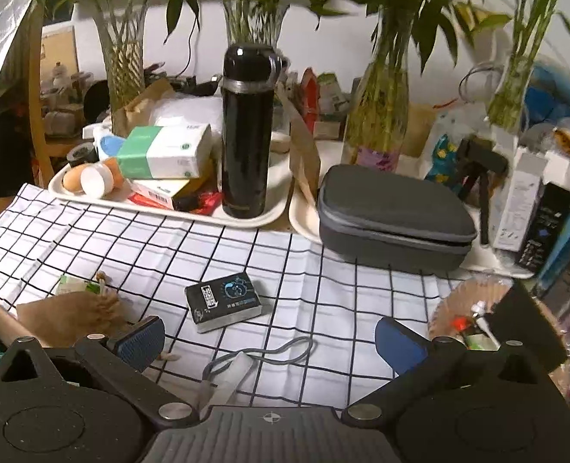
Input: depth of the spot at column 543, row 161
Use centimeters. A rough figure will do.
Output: Maybe 36cm.
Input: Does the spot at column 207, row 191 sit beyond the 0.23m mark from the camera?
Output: Yes
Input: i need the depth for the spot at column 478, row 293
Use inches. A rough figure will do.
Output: Roughly 15in.
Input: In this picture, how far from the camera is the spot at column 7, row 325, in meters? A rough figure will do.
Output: The camera is 0.13m from the spot at column 7, row 325.
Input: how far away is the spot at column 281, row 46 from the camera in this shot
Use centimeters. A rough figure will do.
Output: It's about 89cm away.
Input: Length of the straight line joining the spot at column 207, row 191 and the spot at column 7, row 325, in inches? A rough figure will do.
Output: They're about 15in apart.
